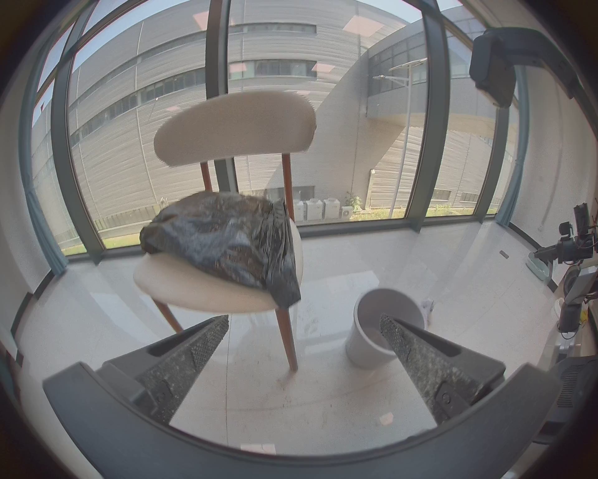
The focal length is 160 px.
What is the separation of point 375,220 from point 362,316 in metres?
0.962

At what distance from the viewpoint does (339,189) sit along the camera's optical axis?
43.53 inches

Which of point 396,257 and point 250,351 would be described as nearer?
point 250,351

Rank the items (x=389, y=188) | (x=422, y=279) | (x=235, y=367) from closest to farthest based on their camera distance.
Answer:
(x=235, y=367), (x=422, y=279), (x=389, y=188)

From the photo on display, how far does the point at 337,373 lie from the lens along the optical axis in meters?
0.455

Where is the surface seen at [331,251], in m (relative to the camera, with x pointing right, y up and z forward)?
(0.213, -0.080, 1.033)

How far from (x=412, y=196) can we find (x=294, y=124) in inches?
53.22

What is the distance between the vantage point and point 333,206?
1.166m

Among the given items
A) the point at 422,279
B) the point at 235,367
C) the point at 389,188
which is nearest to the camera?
the point at 235,367

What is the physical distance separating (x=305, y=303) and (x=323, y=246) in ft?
1.509

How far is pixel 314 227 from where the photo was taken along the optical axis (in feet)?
3.865

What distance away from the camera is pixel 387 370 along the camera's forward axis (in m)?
0.442

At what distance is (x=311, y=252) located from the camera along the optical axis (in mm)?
1032

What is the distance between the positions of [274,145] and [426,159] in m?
1.295

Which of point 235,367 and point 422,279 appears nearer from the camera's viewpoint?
point 235,367

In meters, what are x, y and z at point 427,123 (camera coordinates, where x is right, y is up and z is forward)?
(1.004, 0.910, 0.880)

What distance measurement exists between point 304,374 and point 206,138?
0.787 m

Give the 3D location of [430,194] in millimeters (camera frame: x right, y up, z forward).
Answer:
(1067, 365, 1066)

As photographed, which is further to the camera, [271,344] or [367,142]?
[367,142]

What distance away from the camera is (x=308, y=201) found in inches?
43.93

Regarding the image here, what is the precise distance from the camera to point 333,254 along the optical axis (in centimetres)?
101.6

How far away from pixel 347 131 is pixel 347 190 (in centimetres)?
40.8

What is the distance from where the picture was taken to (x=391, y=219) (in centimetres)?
131.2
